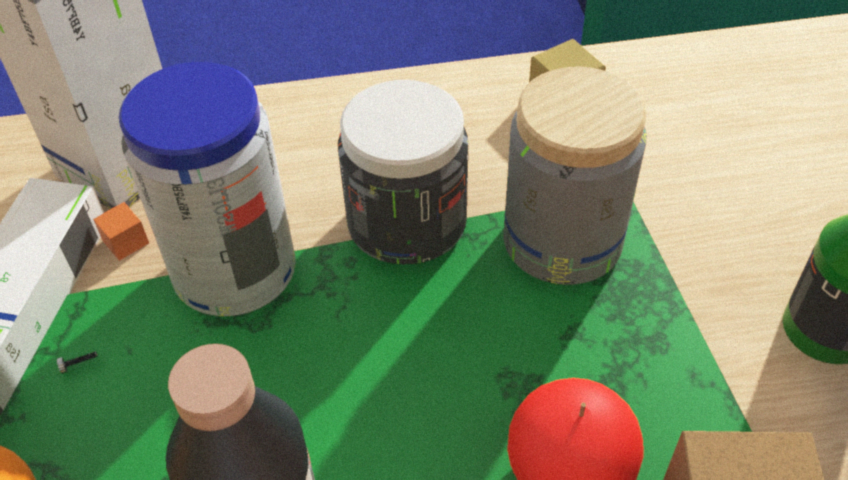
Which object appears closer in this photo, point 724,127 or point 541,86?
point 541,86

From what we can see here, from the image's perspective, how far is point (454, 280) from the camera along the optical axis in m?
0.60

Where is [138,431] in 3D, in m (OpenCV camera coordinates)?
(-0.164, 0.110, 0.540)

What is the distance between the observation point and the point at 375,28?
7.528 ft

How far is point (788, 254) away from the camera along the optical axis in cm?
61.6

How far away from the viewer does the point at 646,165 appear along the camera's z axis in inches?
26.42

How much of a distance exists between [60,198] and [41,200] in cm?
1.2

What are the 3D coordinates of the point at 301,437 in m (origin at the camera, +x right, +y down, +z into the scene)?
(-0.051, 0.083, 0.393)

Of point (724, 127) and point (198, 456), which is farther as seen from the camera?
point (724, 127)

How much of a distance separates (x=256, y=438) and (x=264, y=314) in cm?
23.0

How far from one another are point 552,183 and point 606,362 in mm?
117

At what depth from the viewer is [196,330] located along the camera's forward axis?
0.58 metres

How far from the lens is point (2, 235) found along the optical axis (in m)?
0.59

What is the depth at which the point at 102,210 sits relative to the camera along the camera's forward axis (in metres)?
0.64

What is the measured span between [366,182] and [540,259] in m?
0.12

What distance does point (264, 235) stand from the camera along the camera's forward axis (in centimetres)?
54.8

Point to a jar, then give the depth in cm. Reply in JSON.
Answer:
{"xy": [573, 173], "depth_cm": 52.1}
